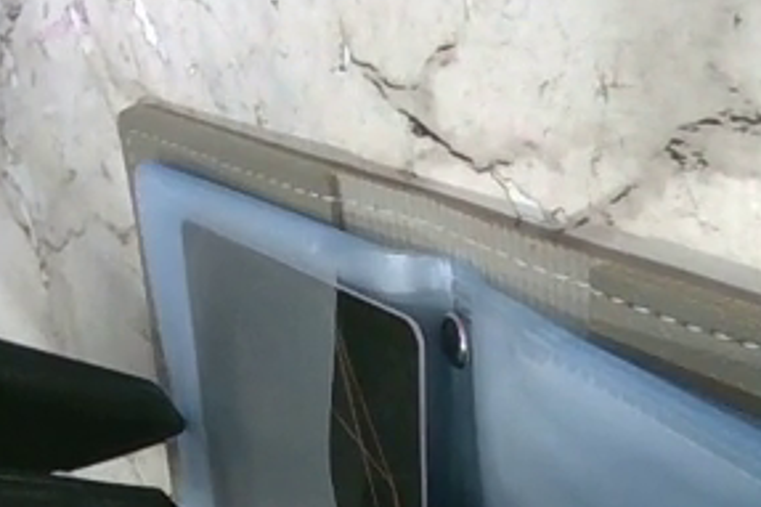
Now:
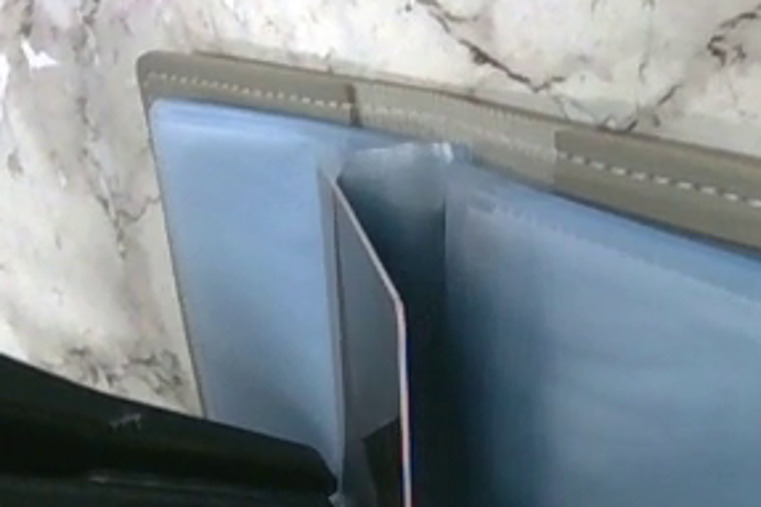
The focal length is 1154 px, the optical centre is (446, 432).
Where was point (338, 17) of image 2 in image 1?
[267, 68]
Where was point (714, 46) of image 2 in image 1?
[673, 149]
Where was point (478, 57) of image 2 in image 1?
[417, 128]
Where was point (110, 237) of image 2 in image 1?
[32, 265]
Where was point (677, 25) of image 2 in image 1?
[633, 121]
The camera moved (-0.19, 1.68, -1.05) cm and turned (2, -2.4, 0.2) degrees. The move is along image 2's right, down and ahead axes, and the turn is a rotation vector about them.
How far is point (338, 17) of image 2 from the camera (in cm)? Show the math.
Match in image 1: (267, 68)
Lens distortion: small
Corrected for the turn = (267, 68) rotated by (-2, 2.4, -0.2) degrees = (317, 114)
Disparity in y = 114 − 17 = 97 px
Pixels from centre = 114 − 432 = -318 px
Depth = (focal length × move down − pixels from centre × move ahead) ÷ disparity = (1154 × 1.68 − (-318) × (-1.05)) ÷ 97 = (1938.72 − 333.9) ÷ 97 = 1604.82 ÷ 97 = 16.5 cm
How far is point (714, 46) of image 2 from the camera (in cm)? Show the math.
Match in image 1: (673, 149)
Lens distortion: small
Corrected for the turn = (673, 149) rotated by (-2, 2.4, -0.2) degrees = (721, 188)
Disparity in y = 188 − 46 = 142 px
Pixels from centre = 188 − 432 = -244 px
Depth = (focal length × move down − pixels from centre × move ahead) ÷ disparity = (1154 × 1.68 − (-244) × (-1.05)) ÷ 142 = (1938.72 − 256.2) ÷ 142 = 1682.52 ÷ 142 = 11.8 cm
